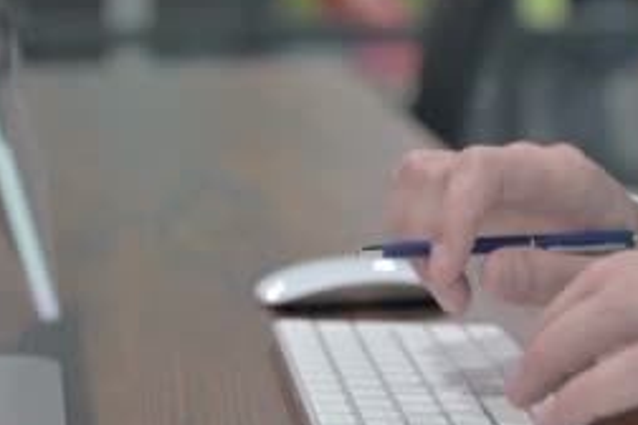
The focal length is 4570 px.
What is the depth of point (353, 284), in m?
2.203
